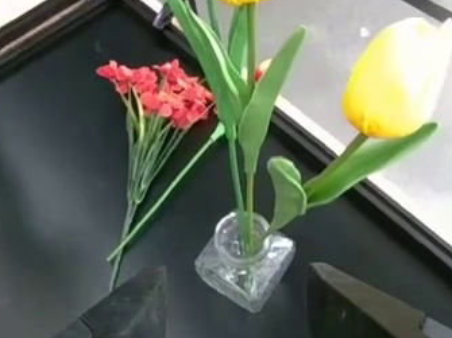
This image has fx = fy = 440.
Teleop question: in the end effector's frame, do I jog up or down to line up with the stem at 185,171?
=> Down.
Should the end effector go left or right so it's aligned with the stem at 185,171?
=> Left.
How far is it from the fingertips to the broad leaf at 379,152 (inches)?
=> 5.3 inches.
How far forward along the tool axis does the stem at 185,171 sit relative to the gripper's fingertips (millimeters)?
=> 410 millimeters.
